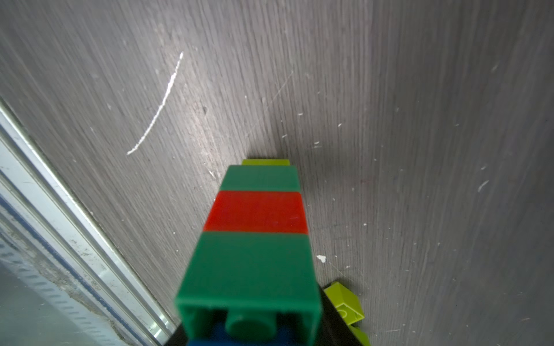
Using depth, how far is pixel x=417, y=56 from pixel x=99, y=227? ~265 mm.
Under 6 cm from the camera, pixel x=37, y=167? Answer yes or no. No.
